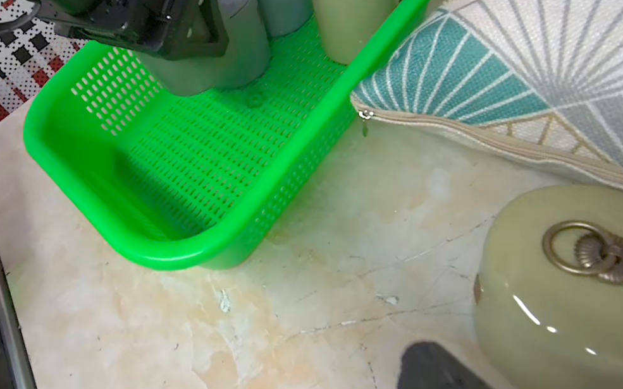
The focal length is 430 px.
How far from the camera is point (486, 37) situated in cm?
25.0

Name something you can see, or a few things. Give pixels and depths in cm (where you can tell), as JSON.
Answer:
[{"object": "green basket", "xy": [212, 172], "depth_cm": 39.1}, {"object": "grey-green tea canister", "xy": [203, 75]}]

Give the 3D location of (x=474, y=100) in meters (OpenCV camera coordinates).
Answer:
(0.085, -0.050, 0.262)

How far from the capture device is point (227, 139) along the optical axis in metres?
0.408

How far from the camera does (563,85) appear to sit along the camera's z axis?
243 mm

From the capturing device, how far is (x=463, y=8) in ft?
0.854

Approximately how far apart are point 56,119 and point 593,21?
384 mm

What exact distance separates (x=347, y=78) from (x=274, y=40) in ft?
0.670

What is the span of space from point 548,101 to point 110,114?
0.362 m

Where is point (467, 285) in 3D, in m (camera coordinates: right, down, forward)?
(0.094, 0.052, 0.320)

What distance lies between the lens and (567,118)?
0.248 metres

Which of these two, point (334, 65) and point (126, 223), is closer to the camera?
point (126, 223)

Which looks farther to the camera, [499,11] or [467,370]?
[499,11]

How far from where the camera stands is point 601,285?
8.61 inches

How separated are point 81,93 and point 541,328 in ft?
1.252

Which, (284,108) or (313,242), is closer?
(313,242)

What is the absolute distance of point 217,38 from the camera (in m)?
0.301

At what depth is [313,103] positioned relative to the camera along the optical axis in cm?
41.4
